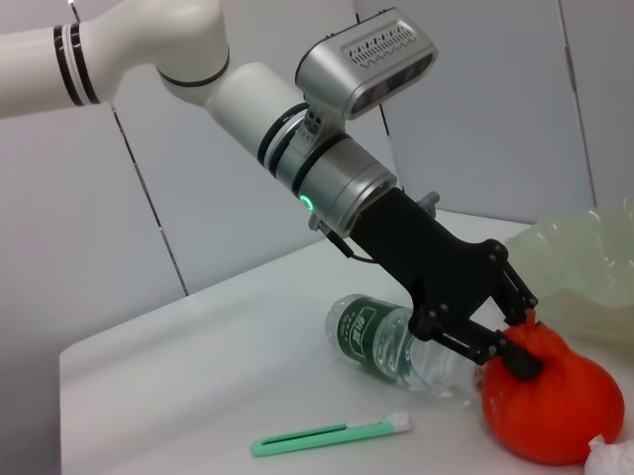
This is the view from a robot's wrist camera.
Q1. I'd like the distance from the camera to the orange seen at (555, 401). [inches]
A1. 14.0 inches.

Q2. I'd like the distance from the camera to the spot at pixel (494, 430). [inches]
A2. 15.4 inches.

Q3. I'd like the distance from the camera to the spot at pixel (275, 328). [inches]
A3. 28.0 inches.

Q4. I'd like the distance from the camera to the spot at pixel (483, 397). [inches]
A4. 15.8 inches.

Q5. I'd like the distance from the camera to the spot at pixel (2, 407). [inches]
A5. 34.3 inches.

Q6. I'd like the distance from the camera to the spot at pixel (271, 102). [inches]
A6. 17.1 inches.

